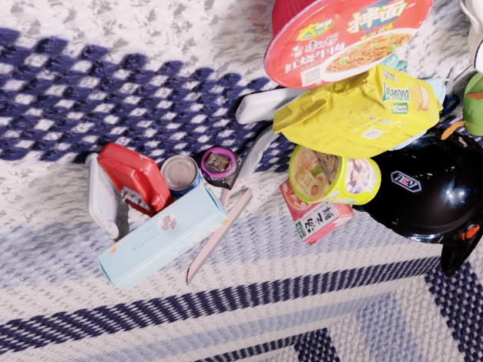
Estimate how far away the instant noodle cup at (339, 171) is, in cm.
112.7
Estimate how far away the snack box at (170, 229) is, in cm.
95.9
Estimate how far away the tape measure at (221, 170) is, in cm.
100.5
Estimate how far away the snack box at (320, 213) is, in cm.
124.7
